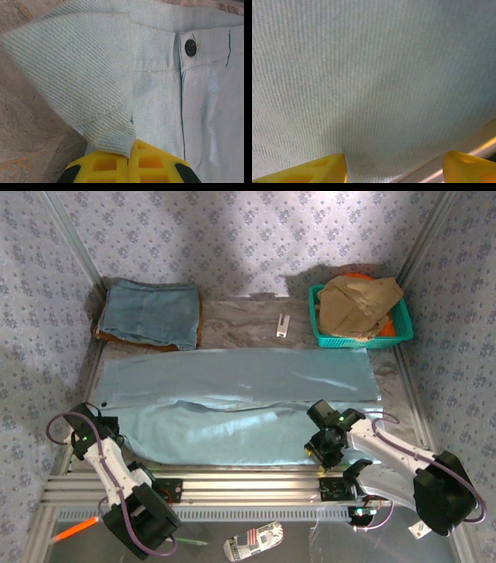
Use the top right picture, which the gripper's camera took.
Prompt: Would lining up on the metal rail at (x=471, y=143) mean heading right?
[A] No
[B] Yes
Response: [B] Yes

